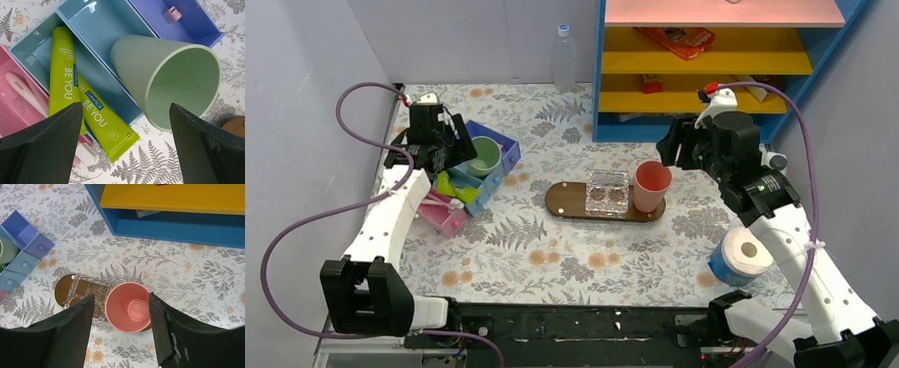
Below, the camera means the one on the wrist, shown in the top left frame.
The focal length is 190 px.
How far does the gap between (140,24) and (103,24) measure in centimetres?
7.1

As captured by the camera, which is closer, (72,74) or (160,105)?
(160,105)

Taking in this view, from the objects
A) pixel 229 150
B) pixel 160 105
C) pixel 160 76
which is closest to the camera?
pixel 229 150

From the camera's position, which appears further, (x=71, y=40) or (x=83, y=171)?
(x=83, y=171)

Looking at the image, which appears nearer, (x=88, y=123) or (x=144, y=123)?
(x=88, y=123)

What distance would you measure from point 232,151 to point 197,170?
1.38 inches

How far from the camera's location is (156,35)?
0.817ft

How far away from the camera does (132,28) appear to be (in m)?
0.29

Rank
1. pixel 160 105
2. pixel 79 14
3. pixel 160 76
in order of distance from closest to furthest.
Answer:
pixel 160 105 < pixel 160 76 < pixel 79 14

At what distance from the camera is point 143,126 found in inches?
13.22

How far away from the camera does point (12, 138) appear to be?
0.262 ft

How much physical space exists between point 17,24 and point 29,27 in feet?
0.06

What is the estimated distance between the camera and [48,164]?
0.290 feet

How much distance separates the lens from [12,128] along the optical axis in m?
0.27

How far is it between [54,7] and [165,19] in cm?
17.6

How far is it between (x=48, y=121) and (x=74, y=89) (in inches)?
5.39

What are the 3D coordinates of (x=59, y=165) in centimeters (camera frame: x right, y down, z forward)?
(-3.2, 3.7, 10.2)

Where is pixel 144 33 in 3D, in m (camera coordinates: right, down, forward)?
(0.031, -0.082, 0.267)

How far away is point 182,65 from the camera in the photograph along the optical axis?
0.697 feet

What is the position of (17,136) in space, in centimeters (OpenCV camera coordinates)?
(-4.4, 1.9, 8.3)

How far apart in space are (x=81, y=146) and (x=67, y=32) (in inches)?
6.12

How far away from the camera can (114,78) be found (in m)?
0.25

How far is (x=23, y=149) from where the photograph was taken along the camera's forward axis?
0.07 metres
